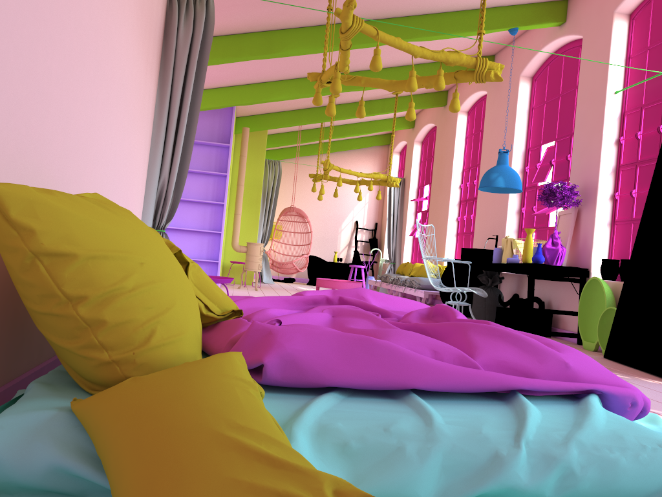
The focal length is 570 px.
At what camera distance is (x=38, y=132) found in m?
2.08

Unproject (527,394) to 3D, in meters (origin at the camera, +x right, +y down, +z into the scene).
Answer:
(0.69, 0.49, 2.02)

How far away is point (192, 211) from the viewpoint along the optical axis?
9338 mm

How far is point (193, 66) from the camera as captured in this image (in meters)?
4.63

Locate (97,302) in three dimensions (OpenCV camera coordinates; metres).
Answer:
(-0.61, 0.12, 1.51)

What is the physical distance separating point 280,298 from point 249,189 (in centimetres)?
886

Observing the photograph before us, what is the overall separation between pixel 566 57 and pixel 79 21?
6636 millimetres

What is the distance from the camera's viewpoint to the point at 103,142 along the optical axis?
3047 mm

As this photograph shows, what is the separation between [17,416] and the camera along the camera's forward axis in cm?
142

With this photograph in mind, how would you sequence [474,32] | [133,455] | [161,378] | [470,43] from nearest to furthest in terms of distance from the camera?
[133,455] < [161,378] < [474,32] < [470,43]

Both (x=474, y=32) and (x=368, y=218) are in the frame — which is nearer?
(x=474, y=32)

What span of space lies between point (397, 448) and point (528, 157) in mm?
7351

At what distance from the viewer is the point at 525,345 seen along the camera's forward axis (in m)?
2.09

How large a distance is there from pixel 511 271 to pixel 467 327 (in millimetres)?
4513

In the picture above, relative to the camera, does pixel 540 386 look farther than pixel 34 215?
Yes

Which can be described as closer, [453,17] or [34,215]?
[34,215]

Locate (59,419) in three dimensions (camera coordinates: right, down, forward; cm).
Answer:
(-68, 41, 143)

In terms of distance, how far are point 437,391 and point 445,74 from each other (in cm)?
381

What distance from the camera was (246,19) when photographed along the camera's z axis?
19.9 feet

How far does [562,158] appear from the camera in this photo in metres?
7.28

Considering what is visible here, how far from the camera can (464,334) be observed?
2149 mm

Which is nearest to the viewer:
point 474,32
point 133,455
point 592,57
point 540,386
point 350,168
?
point 133,455

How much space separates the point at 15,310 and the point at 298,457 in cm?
136
